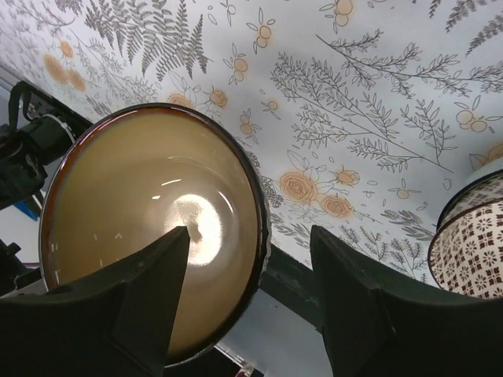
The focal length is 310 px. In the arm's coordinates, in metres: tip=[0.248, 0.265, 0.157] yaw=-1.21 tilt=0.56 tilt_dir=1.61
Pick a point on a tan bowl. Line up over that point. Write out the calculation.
Tan bowl: at (156, 168)
Spot straight below the gripper: (248, 231)
Error right in the image ≈ -0.055 m
Error up in the image ≈ 0.018 m
Image right, in the arm's axes = (cos(yaw), sin(yaw)) = (cos(-1.21), sin(-1.21)) = (0.353, -0.936)
Image up, in the arm's axes = (-sin(yaw), cos(yaw)) = (0.936, 0.353)
Move = error right × image right + error up × image up = -0.055 × (0.353, -0.936) + 0.018 × (0.936, 0.353) = (-0.003, 0.058) m
Goal = tip + move = (0.248, 0.265) + (-0.003, 0.058) = (0.245, 0.323) m
Distance to move = √((-0.003)² + 0.058²) = 0.058 m
Already lined up (within 0.02 m)? 0.058 ≥ 0.02, so no
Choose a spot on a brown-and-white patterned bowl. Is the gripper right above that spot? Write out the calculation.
Brown-and-white patterned bowl: at (460, 265)
Spot straight below the gripper: (248, 231)
Error right in the image ≈ 0.099 m
Error up in the image ≈ -0.030 m
Image right, in the arm's axes = (cos(yaw), sin(yaw)) = (cos(-1.21), sin(-1.21)) = (0.353, -0.936)
Image up, in the arm's axes = (-sin(yaw), cos(yaw)) = (0.936, 0.353)
Move = error right × image right + error up × image up = 0.099 × (0.353, -0.936) + (-0.030) × (0.936, 0.353) = (0.007, -0.103) m
Goal = tip + move = (0.248, 0.265) + (0.007, -0.103) = (0.255, 0.162) m
Distance to move = √(0.007² + (-0.103)²) = 0.103 m
Lined up (within 0.02 m)? 0.103 ≥ 0.02, so no
